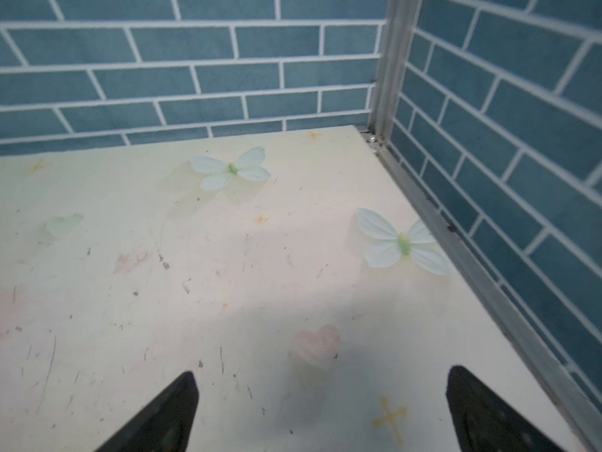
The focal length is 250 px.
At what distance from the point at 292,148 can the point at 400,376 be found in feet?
1.008

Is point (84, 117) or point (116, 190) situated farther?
point (84, 117)

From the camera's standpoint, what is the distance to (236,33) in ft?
1.159

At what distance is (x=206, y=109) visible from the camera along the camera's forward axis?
0.402m

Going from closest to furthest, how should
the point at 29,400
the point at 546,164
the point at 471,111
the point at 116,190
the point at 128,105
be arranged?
1. the point at 29,400
2. the point at 546,164
3. the point at 471,111
4. the point at 116,190
5. the point at 128,105

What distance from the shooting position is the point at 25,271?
254mm

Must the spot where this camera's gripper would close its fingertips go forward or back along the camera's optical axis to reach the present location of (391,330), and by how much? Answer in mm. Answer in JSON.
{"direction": "forward", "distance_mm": 113}

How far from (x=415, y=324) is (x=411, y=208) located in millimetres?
142

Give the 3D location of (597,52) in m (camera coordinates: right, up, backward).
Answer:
(0.214, 0.118, -0.171)

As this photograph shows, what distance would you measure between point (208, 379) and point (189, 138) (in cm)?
34.8

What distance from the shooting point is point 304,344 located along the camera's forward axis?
0.656 feet

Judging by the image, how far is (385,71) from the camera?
0.408m

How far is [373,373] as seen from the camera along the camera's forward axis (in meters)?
0.184

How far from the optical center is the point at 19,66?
34.0 centimetres

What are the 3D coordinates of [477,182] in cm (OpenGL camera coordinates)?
(21.4, 4.9, -29.3)

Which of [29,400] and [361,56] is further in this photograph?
[361,56]

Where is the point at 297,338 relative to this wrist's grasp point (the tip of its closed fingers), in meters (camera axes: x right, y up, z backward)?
(-0.007, -0.032, -0.111)

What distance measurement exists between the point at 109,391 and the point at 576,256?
0.381 meters

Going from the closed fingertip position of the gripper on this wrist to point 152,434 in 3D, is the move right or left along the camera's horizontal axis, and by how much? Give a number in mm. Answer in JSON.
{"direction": "left", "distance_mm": 46}

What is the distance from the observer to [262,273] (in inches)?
9.66

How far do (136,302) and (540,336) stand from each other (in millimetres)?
395

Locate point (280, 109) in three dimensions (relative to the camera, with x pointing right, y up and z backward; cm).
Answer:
(-3.2, 17.7, -42.1)

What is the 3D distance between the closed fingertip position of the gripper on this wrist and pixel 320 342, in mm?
114

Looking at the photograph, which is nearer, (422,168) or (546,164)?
(546,164)

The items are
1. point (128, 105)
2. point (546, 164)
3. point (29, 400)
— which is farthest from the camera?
point (128, 105)

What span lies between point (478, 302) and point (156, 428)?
0.253 metres

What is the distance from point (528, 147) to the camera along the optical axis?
0.227 metres
